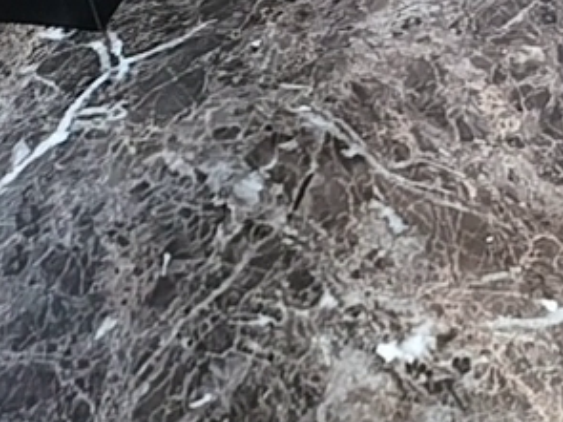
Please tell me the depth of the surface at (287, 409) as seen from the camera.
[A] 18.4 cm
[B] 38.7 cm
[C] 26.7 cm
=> A
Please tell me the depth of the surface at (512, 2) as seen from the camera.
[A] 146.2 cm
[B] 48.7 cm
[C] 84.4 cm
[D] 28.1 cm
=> D
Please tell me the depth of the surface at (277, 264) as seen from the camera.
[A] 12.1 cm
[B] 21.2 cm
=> B
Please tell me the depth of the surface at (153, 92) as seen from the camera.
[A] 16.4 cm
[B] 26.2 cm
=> B
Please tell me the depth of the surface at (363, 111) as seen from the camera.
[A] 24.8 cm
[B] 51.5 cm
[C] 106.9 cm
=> A
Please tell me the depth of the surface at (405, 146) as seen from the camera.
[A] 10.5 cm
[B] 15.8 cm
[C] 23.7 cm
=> C
